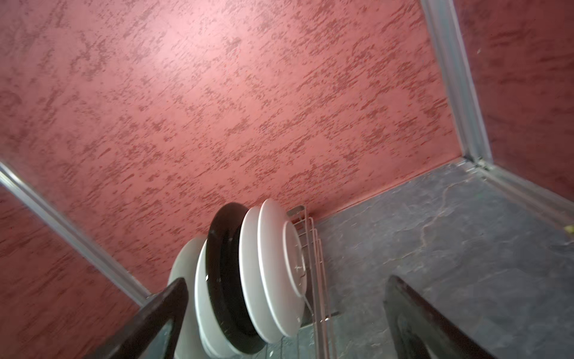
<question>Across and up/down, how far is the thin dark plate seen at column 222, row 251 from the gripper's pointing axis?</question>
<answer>left 3.3 inches, then down 5.3 inches</answer>
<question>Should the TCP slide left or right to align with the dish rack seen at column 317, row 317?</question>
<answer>right</answer>
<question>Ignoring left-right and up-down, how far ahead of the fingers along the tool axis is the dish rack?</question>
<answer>5.7 inches</answer>
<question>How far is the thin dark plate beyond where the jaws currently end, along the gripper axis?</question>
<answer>6.0 inches</answer>
